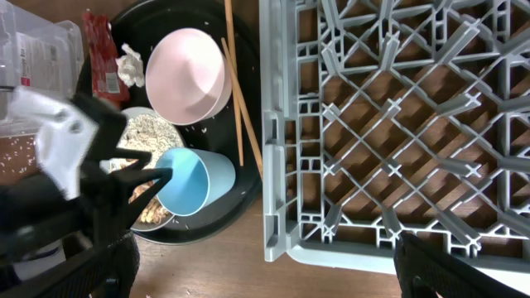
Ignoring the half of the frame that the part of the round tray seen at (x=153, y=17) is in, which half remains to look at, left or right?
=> right
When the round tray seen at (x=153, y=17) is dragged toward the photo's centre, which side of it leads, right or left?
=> right
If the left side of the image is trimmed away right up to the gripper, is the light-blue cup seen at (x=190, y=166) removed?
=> yes
